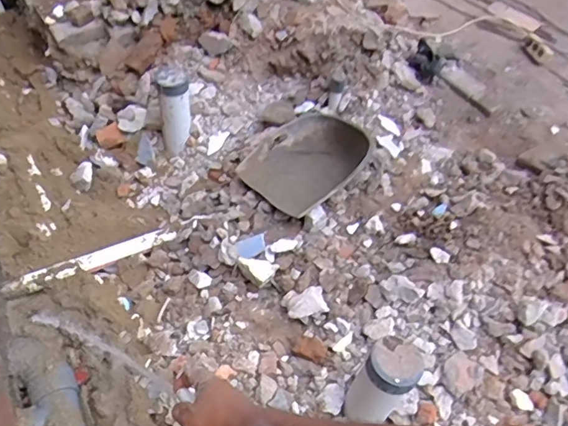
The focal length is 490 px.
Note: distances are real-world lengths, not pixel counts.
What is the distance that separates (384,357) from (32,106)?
1973 mm

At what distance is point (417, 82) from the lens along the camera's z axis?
2.115 metres

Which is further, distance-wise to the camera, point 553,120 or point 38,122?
point 38,122

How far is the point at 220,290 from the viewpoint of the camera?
1531 millimetres

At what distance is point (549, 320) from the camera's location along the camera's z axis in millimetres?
1363

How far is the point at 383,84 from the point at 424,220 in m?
0.724

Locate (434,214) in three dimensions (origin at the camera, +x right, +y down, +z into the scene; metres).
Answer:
(0.495, 0.005, 1.635)

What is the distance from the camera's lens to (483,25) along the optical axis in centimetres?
234.1

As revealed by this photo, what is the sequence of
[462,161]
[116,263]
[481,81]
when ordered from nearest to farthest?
[116,263]
[462,161]
[481,81]

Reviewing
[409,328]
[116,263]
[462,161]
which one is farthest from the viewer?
[462,161]

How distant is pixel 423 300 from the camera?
138.8 cm

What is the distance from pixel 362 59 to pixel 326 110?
0.258 metres

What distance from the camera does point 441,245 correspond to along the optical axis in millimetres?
1482

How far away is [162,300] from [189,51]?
3.750 ft

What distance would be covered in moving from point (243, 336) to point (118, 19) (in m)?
1.553

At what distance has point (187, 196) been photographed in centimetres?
184.2

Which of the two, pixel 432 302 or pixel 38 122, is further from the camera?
pixel 38 122

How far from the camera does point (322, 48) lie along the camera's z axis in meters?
2.017

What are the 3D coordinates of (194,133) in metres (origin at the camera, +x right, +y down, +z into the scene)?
(-0.364, -0.322, 1.996)

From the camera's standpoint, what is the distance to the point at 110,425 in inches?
51.44

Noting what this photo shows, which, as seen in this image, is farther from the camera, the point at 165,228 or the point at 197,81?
the point at 197,81

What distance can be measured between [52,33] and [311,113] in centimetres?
123.5

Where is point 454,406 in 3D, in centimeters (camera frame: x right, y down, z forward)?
(44.3, 50.4, 129.3)
